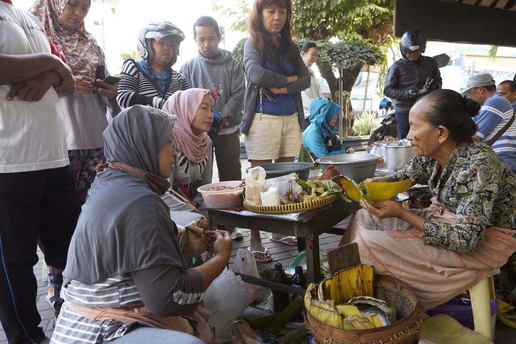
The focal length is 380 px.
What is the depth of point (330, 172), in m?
2.37
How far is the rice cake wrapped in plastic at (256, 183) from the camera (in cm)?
206.1
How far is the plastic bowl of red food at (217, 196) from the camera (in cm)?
217.4
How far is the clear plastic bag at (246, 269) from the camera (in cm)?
247.5
